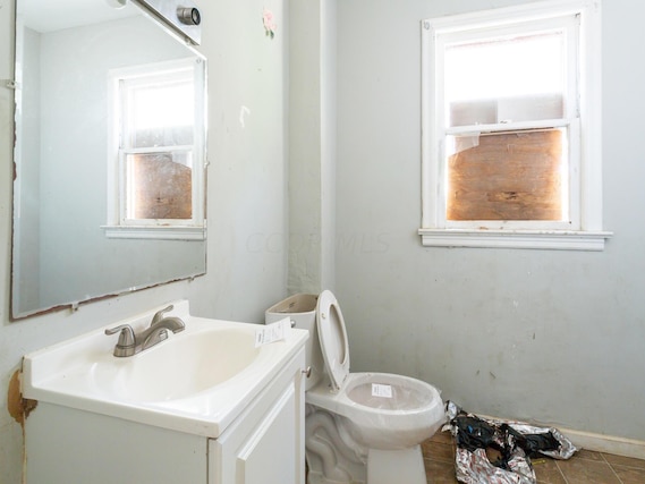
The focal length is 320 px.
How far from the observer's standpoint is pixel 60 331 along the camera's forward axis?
654mm

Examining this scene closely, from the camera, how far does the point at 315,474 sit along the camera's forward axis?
137 centimetres

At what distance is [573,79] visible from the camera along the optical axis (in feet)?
5.53

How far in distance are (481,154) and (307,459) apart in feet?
5.91

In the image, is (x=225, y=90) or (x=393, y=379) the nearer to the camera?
(x=225, y=90)

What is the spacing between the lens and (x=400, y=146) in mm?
1884

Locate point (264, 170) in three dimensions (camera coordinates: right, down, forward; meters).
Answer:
(-0.28, -0.34, 1.51)

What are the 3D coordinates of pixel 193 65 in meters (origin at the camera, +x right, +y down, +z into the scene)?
(-0.43, -0.59, 1.04)

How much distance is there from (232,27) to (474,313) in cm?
182

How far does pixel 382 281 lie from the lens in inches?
75.5

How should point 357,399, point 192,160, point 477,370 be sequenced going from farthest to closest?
point 477,370 > point 357,399 > point 192,160

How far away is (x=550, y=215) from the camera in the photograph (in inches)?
68.4

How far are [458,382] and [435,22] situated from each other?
2045 mm

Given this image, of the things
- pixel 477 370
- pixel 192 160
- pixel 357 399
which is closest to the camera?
pixel 192 160

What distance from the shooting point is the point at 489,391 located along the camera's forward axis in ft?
5.81

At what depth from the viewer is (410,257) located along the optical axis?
188 cm

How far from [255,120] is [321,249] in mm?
716

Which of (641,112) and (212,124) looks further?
(641,112)

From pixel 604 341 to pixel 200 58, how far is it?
7.34 feet

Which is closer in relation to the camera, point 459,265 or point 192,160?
point 192,160

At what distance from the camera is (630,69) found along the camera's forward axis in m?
1.57

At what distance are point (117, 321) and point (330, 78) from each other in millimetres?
1685

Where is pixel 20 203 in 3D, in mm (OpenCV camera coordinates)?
(-583, -75, 601)
